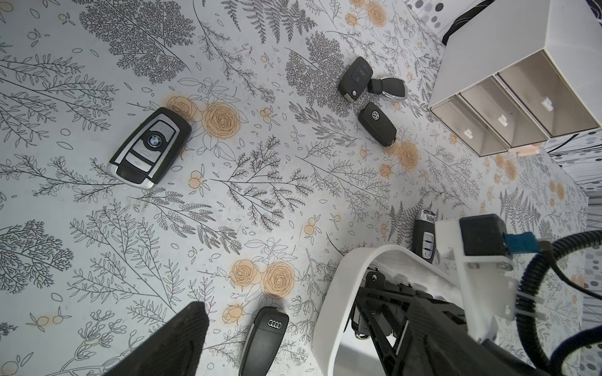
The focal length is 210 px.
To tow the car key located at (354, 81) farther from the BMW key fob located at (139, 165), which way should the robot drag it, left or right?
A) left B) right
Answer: B
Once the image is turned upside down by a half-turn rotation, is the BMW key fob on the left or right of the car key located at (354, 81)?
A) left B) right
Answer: B
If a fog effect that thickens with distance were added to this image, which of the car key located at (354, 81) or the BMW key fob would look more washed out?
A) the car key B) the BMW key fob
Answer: A
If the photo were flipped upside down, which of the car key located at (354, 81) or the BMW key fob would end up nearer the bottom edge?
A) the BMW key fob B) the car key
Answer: B
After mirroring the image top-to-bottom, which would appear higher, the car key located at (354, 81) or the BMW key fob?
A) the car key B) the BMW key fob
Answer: B
